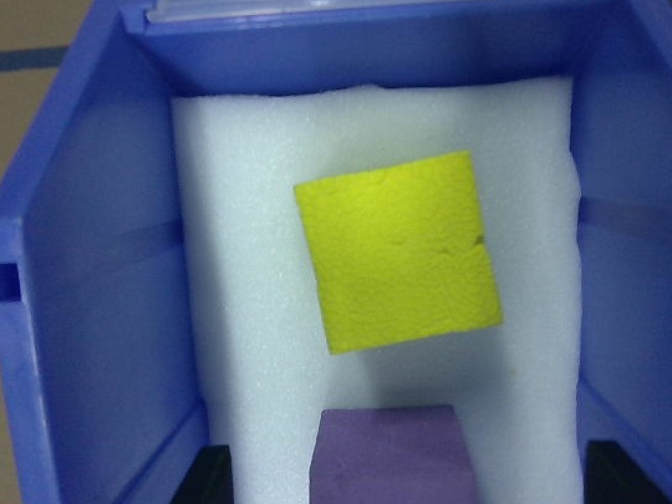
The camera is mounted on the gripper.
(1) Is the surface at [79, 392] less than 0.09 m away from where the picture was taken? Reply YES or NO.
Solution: NO
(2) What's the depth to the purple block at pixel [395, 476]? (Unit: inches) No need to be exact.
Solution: 8 in
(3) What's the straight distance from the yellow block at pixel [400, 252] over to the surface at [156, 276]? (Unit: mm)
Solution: 102 mm
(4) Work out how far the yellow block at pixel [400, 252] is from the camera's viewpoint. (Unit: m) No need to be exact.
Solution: 0.19 m
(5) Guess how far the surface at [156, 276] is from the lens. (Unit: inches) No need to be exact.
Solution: 9 in
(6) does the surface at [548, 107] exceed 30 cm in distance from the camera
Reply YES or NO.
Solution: NO
